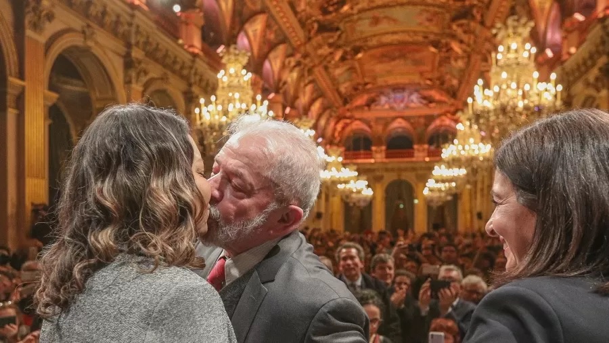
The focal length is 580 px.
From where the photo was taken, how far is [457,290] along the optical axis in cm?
589

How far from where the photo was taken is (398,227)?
1496 inches

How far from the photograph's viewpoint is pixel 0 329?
365cm

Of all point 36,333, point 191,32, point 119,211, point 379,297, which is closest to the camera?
point 119,211

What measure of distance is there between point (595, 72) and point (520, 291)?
1238 cm

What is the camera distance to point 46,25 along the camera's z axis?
28.3 feet

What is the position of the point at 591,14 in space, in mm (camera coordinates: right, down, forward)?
(6187, -3374, 12438)

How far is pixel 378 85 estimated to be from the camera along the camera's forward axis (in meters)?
33.5

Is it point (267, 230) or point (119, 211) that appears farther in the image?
point (267, 230)

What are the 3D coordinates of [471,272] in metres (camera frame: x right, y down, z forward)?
(1.88, 1.14, 6.52)

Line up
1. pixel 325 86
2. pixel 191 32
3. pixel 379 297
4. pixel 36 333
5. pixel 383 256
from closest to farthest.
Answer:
pixel 36 333 → pixel 379 297 → pixel 383 256 → pixel 191 32 → pixel 325 86

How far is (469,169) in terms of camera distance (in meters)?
16.8

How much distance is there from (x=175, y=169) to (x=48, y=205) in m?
8.25

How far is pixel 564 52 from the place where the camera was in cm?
1391

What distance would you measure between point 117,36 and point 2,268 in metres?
6.41

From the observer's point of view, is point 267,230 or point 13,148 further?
point 13,148

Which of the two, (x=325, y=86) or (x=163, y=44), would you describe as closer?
(x=163, y=44)

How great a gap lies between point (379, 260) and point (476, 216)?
24.6 meters

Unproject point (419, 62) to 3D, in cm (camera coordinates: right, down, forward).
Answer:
(569, -542, 2864)

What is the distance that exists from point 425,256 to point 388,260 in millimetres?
3659

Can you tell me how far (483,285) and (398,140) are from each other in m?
32.8

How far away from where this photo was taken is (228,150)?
211 centimetres

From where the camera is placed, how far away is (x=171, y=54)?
505 inches
